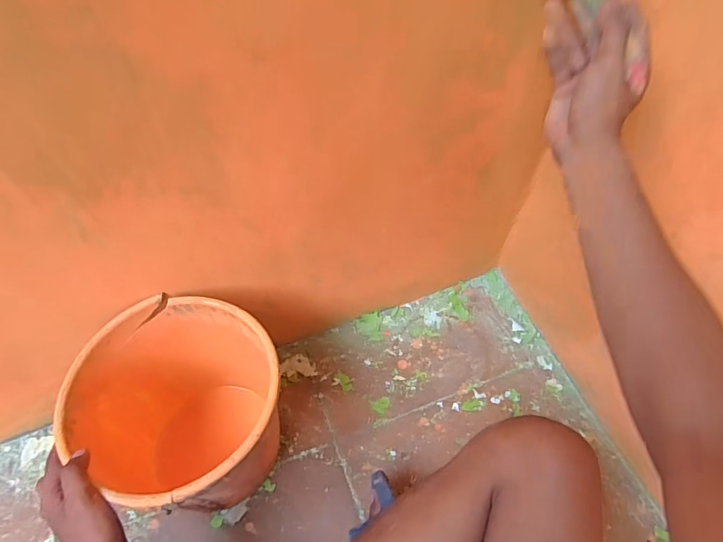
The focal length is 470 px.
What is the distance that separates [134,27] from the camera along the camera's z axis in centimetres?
35.1

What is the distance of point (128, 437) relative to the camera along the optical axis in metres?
0.64

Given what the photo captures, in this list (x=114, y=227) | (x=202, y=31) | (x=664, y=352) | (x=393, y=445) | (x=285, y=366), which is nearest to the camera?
(x=664, y=352)

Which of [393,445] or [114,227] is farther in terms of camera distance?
[393,445]

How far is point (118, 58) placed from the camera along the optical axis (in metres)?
0.37

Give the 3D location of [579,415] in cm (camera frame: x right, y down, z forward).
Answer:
(35.3, 23.4, 74.7)

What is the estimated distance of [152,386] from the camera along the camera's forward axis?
2.196ft

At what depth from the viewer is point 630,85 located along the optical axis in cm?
39.6

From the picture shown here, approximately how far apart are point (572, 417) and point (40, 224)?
30.25 inches

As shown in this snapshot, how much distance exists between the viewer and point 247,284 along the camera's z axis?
2.158 feet

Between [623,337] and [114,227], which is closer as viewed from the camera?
[623,337]

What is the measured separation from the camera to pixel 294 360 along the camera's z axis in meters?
0.81

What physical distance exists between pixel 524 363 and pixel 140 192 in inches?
25.58

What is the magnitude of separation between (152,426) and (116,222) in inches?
12.99

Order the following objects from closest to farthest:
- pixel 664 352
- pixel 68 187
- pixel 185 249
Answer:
pixel 664 352
pixel 68 187
pixel 185 249

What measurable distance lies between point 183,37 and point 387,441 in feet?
1.98

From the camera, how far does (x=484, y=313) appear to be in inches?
33.85

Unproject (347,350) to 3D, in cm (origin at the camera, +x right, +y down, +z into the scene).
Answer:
(-2.4, 14.0, 81.8)

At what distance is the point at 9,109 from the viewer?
1.205 feet

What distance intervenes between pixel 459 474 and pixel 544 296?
0.41m

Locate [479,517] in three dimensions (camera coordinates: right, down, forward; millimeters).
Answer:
(122, 255, 480)

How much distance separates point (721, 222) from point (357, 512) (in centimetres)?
58.1

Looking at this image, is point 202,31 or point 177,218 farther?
point 177,218
